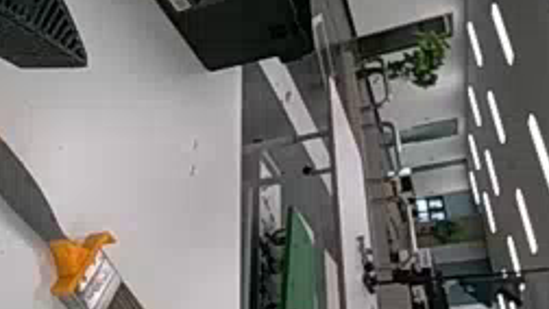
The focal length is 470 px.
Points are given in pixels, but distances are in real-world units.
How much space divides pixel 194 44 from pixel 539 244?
8498 millimetres

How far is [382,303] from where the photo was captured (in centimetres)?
657.8

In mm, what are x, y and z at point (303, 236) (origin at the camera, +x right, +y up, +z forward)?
(196, -554, 3172)

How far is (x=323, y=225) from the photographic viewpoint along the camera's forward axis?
4.61 meters

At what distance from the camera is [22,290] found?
11.58 inches

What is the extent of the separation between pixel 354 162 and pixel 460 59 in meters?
8.53

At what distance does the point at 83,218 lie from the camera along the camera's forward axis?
0.36 metres

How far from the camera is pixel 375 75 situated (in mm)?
9627

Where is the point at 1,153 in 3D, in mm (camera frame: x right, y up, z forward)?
(-168, 1, 285)

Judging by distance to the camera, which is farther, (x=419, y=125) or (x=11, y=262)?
(x=419, y=125)

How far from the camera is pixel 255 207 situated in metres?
2.93

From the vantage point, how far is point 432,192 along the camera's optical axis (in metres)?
11.24

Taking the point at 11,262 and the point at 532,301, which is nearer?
the point at 11,262

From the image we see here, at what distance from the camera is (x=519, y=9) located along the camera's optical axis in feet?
22.55

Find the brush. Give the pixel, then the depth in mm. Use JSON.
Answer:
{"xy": [16, 188], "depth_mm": 292}

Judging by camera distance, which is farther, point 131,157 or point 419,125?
point 419,125

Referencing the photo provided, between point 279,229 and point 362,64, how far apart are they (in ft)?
23.49

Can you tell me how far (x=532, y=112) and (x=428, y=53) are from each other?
249.7 cm
